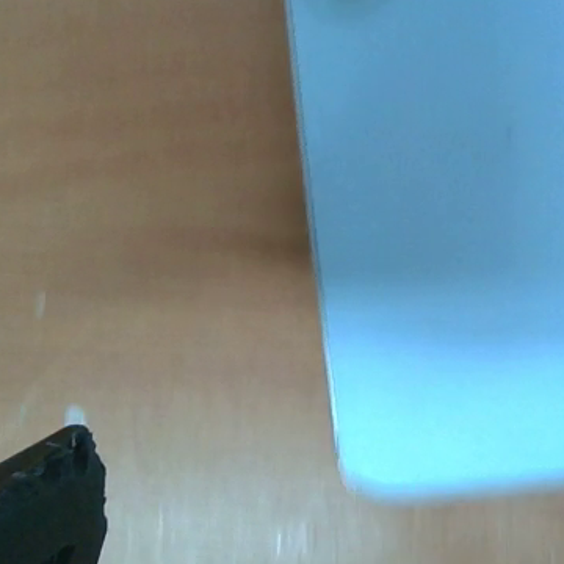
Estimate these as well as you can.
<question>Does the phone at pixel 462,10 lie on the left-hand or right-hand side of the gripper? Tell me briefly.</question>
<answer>Right.</answer>
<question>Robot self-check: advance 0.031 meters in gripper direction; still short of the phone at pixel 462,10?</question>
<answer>Yes</answer>
